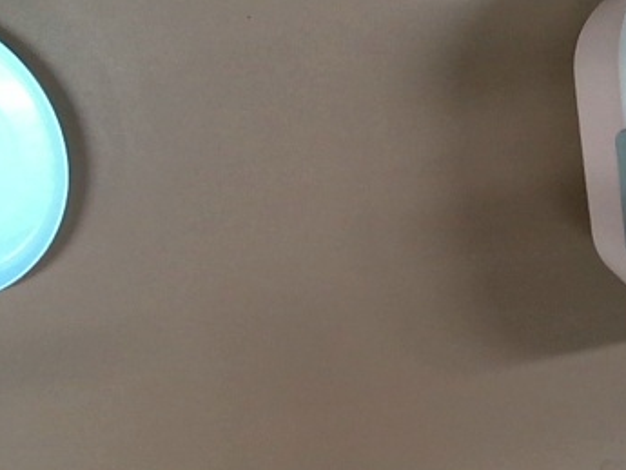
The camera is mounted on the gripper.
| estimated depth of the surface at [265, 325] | 19.5 in. |
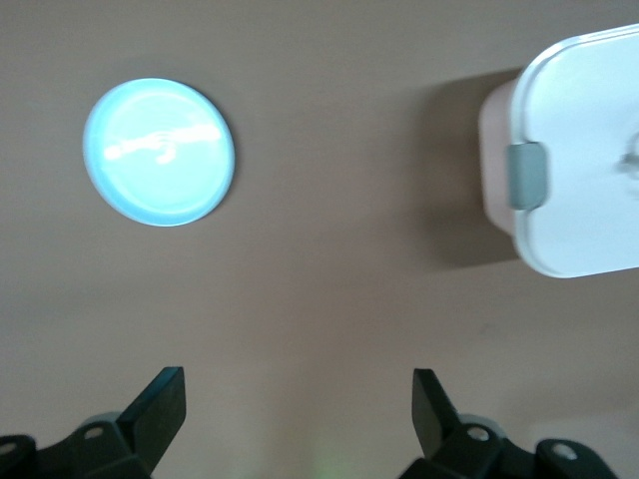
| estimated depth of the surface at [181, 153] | 19.9 in. |
